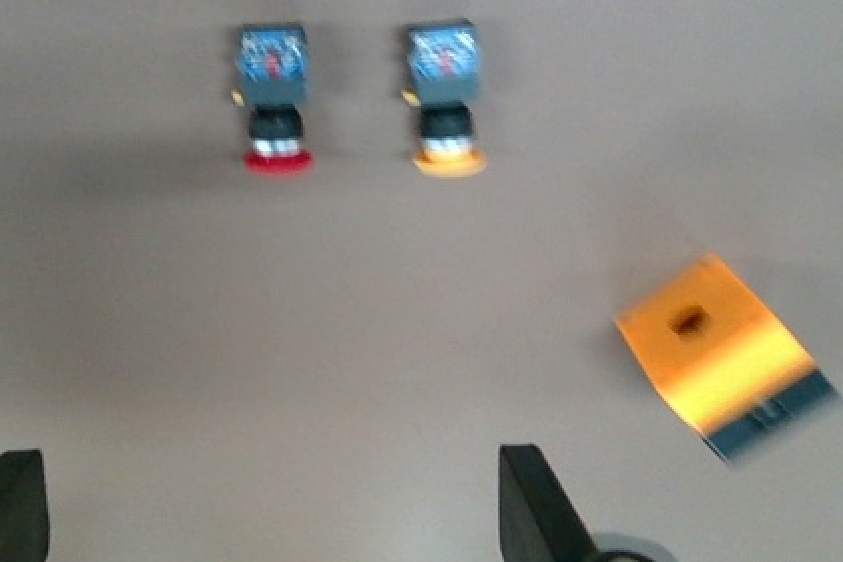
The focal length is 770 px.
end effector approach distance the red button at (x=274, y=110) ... 25.4 centimeters
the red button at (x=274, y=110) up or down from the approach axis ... up
